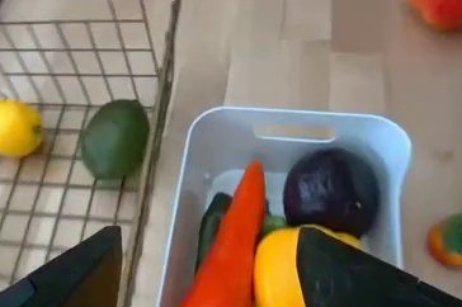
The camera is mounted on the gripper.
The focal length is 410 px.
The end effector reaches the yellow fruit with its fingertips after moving 1.9 inches right, 3.3 inches down and 3.8 inches forward.
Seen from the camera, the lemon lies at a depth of 13.6 inches.
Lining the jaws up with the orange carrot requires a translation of 0.9 inches right and 3.1 inches down.
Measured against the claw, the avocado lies left.
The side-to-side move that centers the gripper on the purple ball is 3.5 inches right.
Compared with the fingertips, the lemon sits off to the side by 6.0 inches left.
